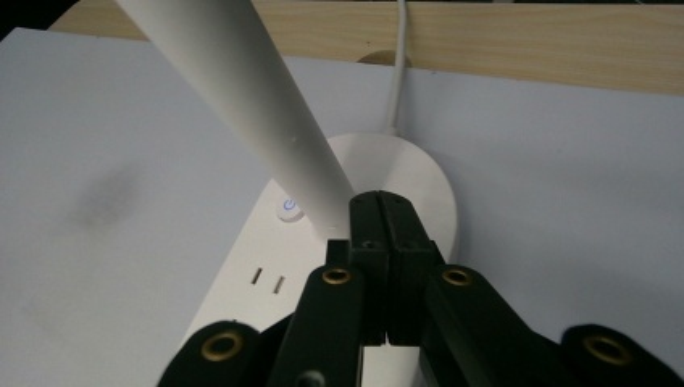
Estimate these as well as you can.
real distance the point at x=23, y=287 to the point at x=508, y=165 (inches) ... 12.9
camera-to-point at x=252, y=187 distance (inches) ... 8.8
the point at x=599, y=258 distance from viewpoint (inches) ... 5.8
